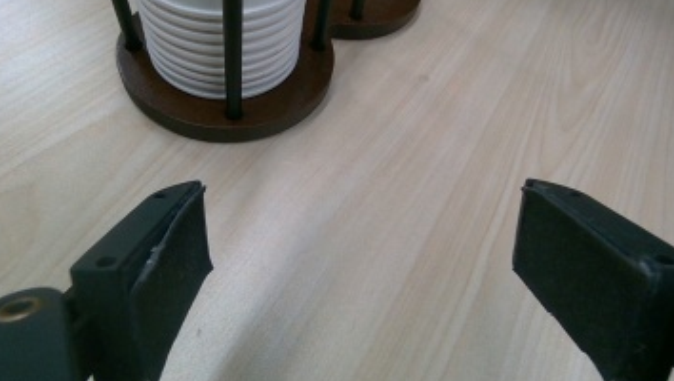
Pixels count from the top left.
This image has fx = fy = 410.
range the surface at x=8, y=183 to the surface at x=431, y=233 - 18 centimetres
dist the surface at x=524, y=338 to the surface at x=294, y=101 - 14 centimetres
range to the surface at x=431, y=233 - 18 centimetres
